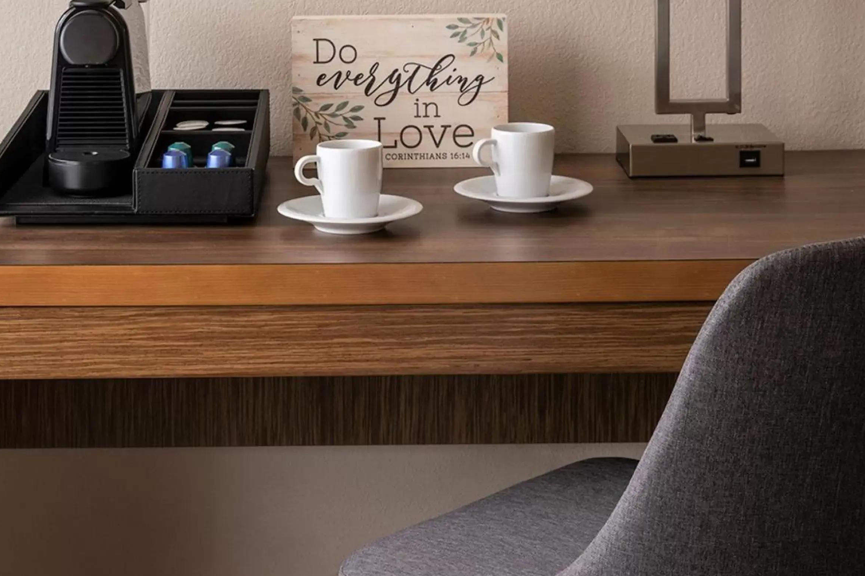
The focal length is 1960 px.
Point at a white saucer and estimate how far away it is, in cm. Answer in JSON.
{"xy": [523, 204], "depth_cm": 189.7}
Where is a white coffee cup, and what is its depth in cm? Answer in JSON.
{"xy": [345, 176], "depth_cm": 183.2}
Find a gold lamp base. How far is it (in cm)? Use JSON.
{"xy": [696, 132], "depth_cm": 210.2}
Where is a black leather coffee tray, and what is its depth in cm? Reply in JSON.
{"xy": [147, 173], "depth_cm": 185.8}
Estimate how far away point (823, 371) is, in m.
1.41
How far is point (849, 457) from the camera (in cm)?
143.1
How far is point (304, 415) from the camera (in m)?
2.23
